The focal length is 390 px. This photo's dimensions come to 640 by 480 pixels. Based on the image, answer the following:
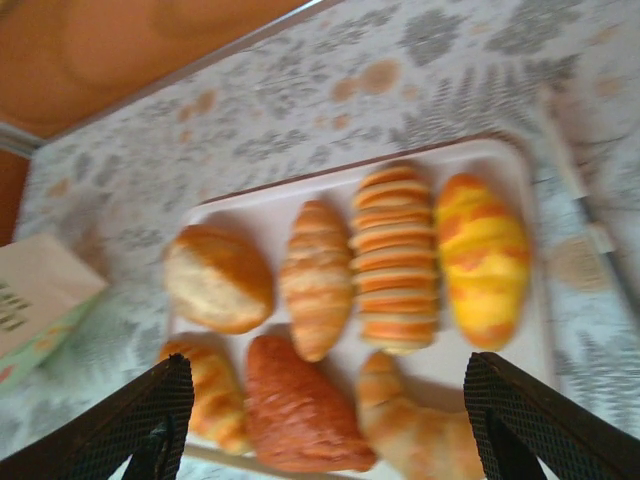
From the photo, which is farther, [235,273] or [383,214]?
[235,273]

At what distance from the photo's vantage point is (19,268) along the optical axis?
1.576ft

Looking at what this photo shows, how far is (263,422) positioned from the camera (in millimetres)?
306

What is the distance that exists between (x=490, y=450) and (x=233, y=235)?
34.8 cm

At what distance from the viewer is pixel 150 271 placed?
0.501 meters

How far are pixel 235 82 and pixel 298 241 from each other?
284 mm

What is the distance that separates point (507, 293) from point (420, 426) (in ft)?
0.339

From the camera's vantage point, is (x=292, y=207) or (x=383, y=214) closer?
(x=383, y=214)

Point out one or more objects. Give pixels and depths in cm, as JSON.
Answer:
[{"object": "bag", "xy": [45, 289], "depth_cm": 47.8}]

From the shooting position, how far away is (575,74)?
0.956 ft

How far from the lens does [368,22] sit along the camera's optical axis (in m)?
0.412

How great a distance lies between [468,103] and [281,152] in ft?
0.651

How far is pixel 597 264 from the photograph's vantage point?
256 millimetres

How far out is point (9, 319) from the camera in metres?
0.433

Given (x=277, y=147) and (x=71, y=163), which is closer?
(x=277, y=147)

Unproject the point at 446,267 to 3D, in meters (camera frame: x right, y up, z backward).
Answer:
(0.088, -0.017, -0.276)

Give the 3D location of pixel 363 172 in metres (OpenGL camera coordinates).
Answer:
(0.039, 0.066, -0.362)

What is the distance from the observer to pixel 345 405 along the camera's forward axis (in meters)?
0.301
